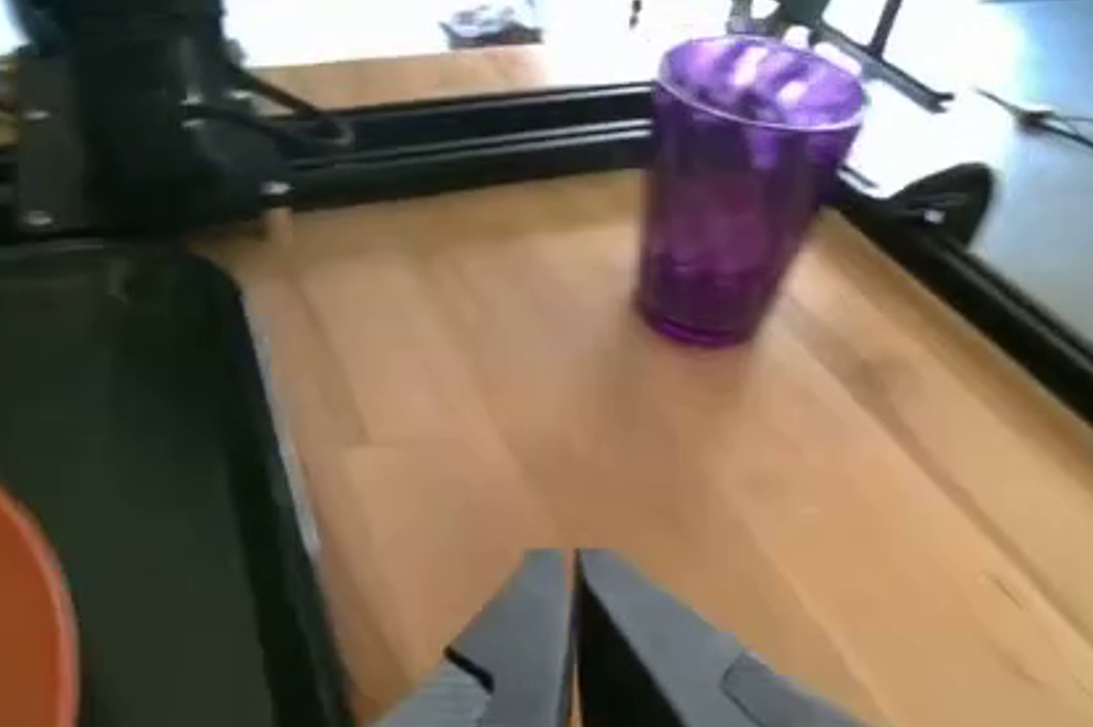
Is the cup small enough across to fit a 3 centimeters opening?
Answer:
Nope
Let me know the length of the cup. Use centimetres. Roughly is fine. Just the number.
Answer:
14
